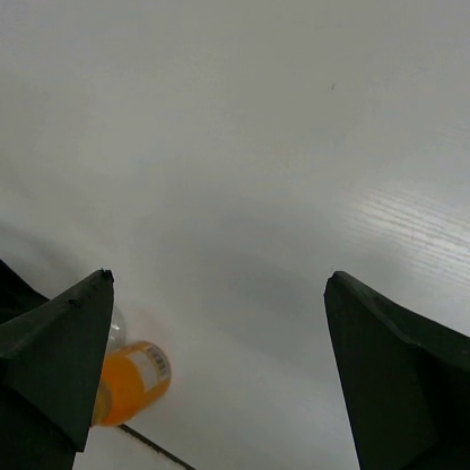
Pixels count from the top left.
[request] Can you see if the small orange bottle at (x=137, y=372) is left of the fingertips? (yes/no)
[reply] Yes
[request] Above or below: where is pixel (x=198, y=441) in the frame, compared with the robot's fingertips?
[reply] Pixel (x=198, y=441) appears below the robot's fingertips in the frame.
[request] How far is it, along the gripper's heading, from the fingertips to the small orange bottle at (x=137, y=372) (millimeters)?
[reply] It's 75 mm.
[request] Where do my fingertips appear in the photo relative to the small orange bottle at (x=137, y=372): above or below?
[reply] In the photo, the fingertips are above the small orange bottle at (x=137, y=372).
